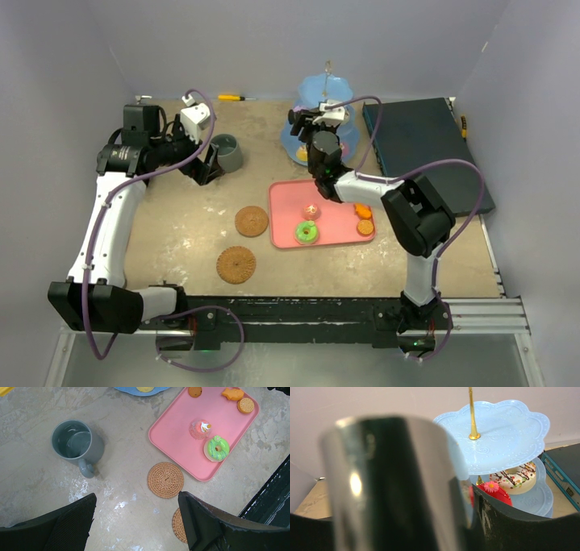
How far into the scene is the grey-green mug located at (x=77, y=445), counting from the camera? Around 0.390 m
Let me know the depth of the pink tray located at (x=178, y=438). Around 0.421 m
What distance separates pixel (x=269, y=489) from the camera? Around 0.423 m
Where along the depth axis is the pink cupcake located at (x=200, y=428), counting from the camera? Around 0.399 m
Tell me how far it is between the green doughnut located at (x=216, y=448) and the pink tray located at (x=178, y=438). Around 0.109 m
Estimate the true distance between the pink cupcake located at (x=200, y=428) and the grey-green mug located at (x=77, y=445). Around 0.335 m
